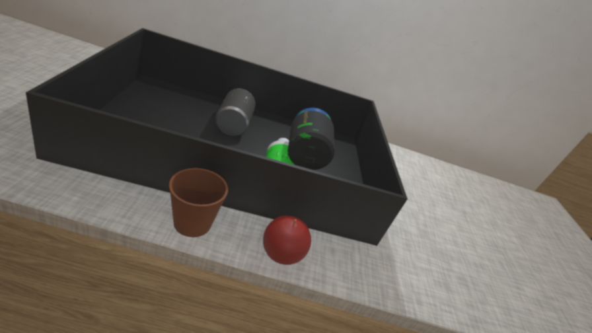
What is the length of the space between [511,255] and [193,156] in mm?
690

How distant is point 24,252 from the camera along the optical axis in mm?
1150

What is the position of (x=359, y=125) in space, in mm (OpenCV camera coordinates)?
(172, -113, 928)

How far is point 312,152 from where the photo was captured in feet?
2.06

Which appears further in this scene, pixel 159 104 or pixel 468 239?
pixel 159 104

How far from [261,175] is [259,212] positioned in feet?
0.27

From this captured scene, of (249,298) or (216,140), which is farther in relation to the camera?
(249,298)

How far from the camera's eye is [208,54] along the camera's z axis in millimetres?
837

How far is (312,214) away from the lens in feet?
1.95

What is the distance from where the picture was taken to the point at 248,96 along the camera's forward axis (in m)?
0.80

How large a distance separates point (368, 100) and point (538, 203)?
1.932ft

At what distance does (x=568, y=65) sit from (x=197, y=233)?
3.440ft

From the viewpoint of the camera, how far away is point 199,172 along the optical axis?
531mm

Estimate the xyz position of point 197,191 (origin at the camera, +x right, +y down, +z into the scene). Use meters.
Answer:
(-0.158, 0.040, 0.546)

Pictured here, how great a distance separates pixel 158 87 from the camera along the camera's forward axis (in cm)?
84.9

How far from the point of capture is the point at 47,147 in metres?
0.54

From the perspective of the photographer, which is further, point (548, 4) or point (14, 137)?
point (548, 4)

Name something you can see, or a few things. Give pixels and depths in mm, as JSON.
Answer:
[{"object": "can", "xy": [235, 112], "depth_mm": 732}, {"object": "cup", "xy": [199, 193], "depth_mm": 548}, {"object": "jar", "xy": [311, 139], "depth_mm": 612}]
